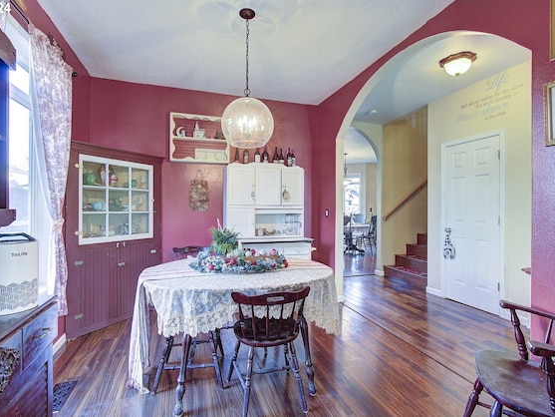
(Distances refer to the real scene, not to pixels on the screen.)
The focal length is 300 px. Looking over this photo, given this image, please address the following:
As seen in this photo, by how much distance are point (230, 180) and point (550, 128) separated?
10.6 ft

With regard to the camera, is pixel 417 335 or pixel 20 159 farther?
pixel 417 335

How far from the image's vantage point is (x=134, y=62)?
133 inches

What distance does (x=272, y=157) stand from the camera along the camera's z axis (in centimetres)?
453

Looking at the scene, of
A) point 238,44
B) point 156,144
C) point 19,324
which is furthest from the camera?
point 156,144

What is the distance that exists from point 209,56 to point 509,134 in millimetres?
3532

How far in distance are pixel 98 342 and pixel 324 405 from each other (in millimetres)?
2233

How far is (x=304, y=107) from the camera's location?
15.4ft

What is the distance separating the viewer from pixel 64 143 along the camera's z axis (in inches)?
108

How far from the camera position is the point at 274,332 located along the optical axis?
2038mm

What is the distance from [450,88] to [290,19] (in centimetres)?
262

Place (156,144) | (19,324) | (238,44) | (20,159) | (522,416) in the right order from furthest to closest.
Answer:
(156,144) → (238,44) → (20,159) → (522,416) → (19,324)

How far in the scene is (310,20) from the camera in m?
2.56

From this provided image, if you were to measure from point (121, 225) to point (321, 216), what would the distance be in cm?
270

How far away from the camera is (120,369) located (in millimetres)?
2430

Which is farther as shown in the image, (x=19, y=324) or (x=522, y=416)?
(x=522, y=416)

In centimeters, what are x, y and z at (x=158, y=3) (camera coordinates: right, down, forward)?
(-93, -161, 239)

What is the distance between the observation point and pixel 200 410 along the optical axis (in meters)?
1.93

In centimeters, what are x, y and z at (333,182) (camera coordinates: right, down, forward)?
(79, -37, 420)

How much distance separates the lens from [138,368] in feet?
6.88

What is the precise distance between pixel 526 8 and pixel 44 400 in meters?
3.27

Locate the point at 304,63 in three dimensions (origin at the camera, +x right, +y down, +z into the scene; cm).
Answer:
(30, -161, 333)

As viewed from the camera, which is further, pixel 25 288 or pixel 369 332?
pixel 369 332
